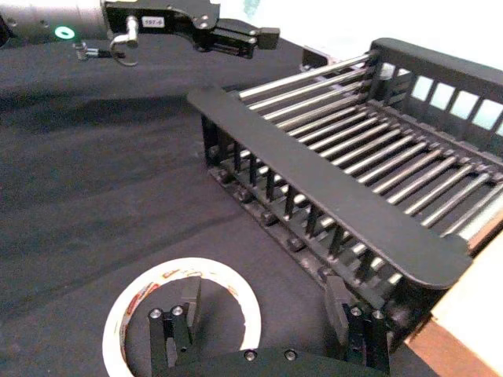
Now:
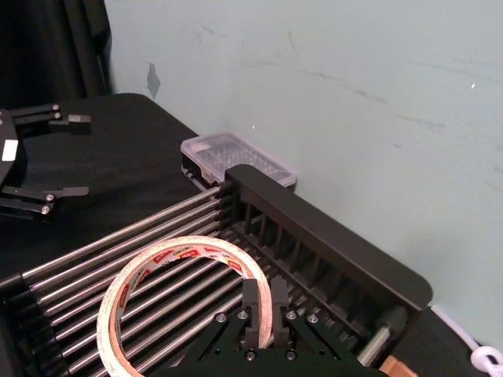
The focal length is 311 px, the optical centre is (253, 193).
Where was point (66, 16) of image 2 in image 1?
out of view
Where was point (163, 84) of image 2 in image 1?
[265, 2]
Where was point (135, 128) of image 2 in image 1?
hidden
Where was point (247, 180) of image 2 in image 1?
[395, 46]
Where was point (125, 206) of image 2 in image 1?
hidden
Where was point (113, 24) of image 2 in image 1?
out of view
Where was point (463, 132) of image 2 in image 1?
out of view
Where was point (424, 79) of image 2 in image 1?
out of view
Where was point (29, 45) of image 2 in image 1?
out of view
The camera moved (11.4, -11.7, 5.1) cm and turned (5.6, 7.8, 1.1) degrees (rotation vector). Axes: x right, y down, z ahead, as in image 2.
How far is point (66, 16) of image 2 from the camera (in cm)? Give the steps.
In image 1: out of view, so can't triangulate
Estimated depth ≈ 75.7 cm
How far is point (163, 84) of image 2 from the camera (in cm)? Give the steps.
In image 1: (265, 2)
Lens distortion: small
Without the rotation = (265, 2) rotated by (-5.6, -7.8, -1.1) degrees = (220, 41)
Shift in x = 220 - 163 = 57 px
Pixels from centre = 220 - 253 = -33 px
Depth = (focal length · move right - pixels from centre · move ahead) / shift = (311 · 11.4 - (-33) · 5.1) / 57 = (3545.4 - (-168.3)) / 57 = 3713.7 / 57 = 65.2 cm
